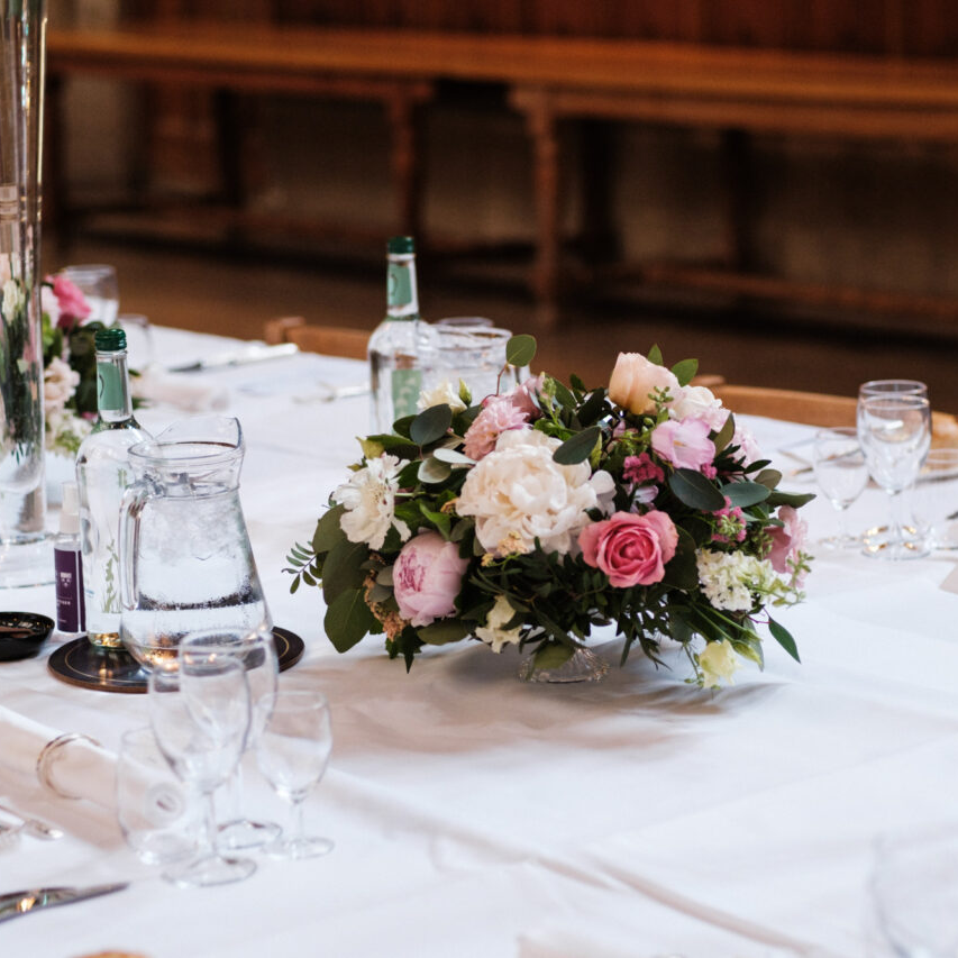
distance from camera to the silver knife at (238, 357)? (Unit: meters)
3.659m
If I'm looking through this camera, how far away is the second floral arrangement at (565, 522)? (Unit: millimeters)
2112mm
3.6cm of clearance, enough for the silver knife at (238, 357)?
Yes
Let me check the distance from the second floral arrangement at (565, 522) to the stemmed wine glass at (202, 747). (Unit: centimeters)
38.9cm
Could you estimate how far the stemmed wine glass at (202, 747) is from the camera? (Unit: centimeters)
183.4cm
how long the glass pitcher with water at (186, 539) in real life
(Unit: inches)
7.6in
